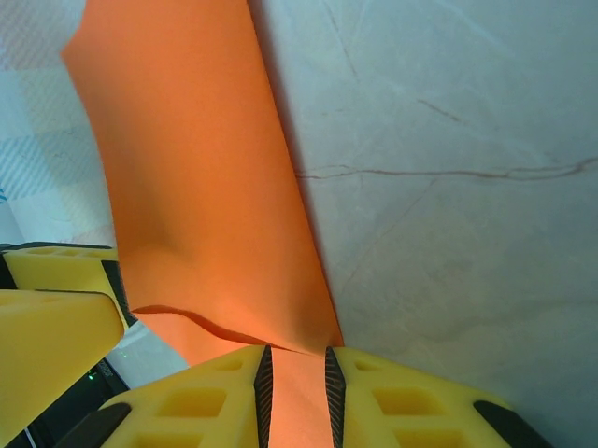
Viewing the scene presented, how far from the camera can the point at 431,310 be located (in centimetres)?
6.7

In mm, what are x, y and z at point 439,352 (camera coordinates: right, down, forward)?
(27, 24, 69)

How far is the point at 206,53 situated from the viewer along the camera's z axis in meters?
0.078

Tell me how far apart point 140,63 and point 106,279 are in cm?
8.7

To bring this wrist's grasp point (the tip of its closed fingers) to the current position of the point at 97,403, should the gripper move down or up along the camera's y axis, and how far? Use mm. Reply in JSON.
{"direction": "down", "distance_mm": 141}

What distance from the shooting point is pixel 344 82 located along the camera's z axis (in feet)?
0.203

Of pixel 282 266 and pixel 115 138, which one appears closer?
pixel 282 266

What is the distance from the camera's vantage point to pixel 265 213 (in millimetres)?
85

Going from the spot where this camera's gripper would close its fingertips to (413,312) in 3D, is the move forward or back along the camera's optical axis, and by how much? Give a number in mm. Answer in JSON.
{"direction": "back", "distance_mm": 23}

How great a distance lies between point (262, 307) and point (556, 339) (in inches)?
2.65

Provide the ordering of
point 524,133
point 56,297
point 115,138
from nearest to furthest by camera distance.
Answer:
point 524,133
point 56,297
point 115,138

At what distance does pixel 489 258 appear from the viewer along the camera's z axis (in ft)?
0.182

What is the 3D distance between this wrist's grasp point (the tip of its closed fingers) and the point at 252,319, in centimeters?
2.1

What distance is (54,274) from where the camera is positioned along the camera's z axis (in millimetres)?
145

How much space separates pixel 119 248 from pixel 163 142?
0.060m

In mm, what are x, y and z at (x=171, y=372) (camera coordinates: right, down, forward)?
(-72, 86, 212)

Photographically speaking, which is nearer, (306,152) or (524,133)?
(524,133)

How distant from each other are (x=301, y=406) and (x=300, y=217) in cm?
6.5

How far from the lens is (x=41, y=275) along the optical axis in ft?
0.476

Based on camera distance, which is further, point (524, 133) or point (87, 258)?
point (87, 258)

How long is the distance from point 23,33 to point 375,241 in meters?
0.201

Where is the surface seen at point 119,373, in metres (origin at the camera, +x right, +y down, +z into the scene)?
(-0.172, 0.146, 0.358)

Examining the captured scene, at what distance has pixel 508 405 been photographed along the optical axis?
0.205 feet

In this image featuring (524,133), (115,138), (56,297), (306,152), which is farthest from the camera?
(115,138)

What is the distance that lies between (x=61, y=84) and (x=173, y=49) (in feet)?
0.363

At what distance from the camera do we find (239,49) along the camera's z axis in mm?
72

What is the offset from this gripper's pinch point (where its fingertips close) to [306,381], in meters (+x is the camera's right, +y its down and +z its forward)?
(0.002, 0.009, 0.011)
